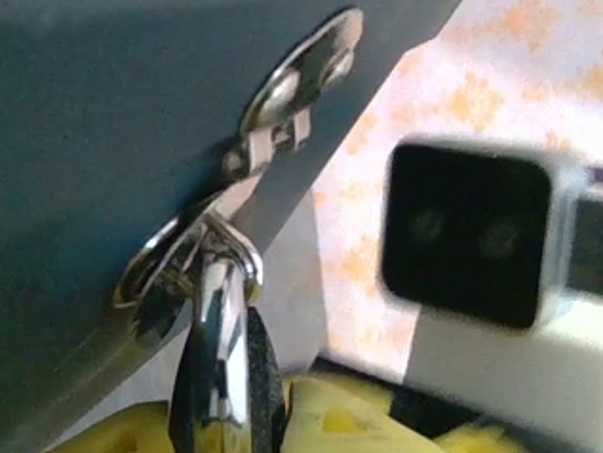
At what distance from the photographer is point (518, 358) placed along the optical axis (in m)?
0.180

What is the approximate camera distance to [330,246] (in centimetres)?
75.1

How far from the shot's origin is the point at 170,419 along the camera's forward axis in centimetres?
8.0

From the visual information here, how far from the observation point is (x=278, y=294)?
558 millimetres

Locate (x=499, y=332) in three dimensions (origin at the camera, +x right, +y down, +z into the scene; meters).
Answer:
(0.045, 0.024, 0.181)

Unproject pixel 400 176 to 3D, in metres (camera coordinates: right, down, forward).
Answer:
(0.024, -0.013, 0.187)

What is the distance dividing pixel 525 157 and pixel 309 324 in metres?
0.478

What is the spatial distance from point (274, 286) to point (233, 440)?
1.570 ft

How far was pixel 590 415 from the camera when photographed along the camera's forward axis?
0.561ft

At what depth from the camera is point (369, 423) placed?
83 millimetres

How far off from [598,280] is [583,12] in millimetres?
613

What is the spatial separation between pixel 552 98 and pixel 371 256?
0.224 m

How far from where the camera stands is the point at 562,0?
2.357ft

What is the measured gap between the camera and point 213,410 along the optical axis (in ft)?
0.231

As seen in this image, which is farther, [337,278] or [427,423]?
[337,278]

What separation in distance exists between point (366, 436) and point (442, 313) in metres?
0.112

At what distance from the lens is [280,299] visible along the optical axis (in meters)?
0.561

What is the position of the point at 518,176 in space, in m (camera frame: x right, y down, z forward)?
(0.048, -0.012, 0.172)

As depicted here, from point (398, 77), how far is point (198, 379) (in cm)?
70.9

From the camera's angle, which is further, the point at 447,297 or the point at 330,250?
the point at 330,250
